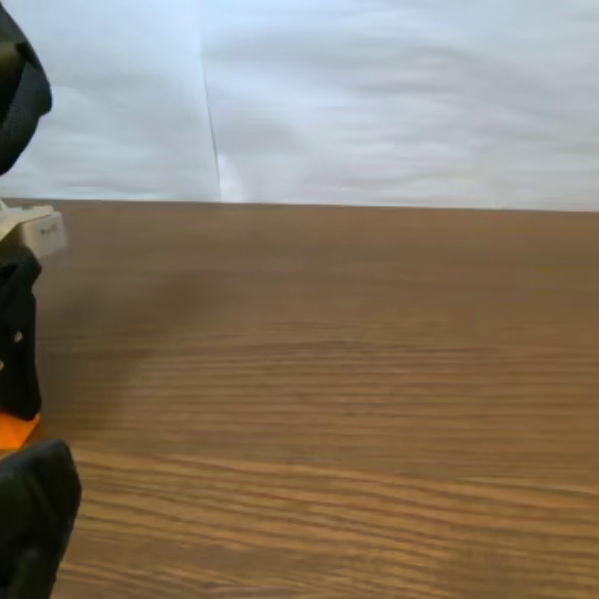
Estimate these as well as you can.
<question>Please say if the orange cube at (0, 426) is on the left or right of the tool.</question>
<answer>left</answer>
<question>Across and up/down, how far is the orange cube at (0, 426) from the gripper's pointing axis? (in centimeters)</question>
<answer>20.4cm left and 14.2cm down</answer>
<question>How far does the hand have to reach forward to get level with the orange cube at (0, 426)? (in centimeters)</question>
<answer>17.1cm</answer>
